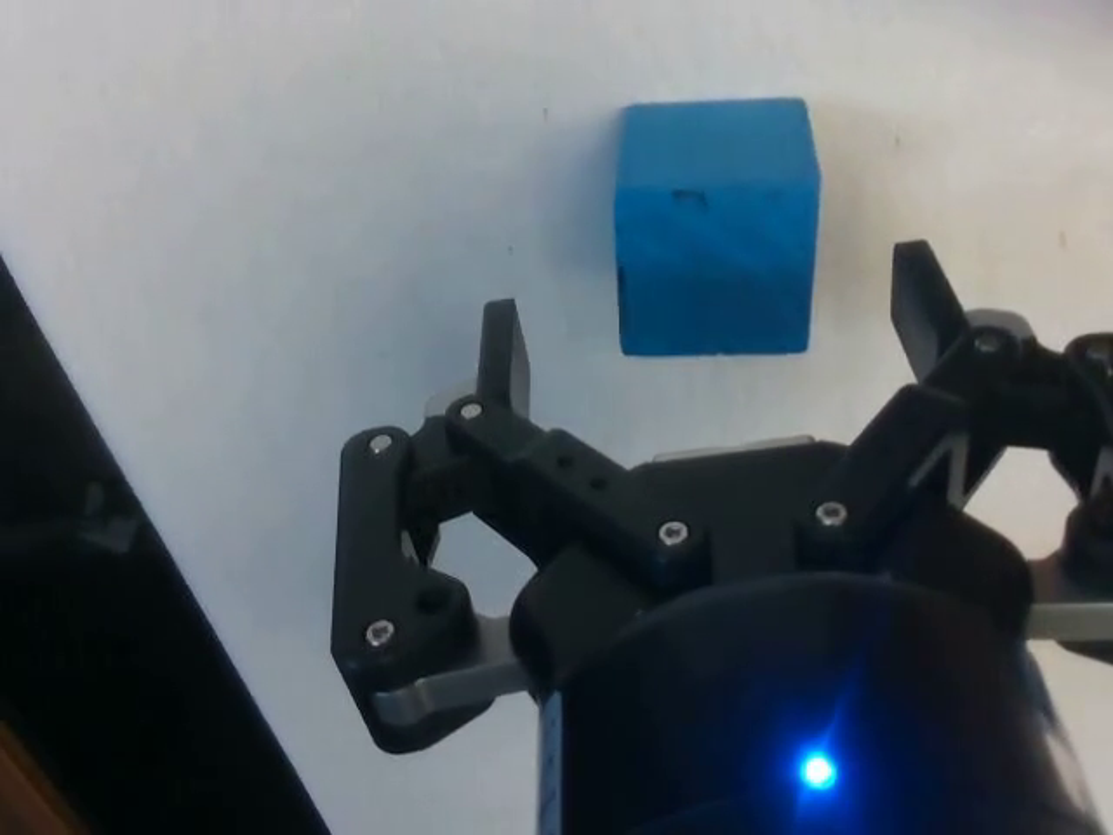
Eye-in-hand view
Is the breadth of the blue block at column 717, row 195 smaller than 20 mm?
Nope
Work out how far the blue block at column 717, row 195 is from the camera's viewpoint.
About 24.5 cm
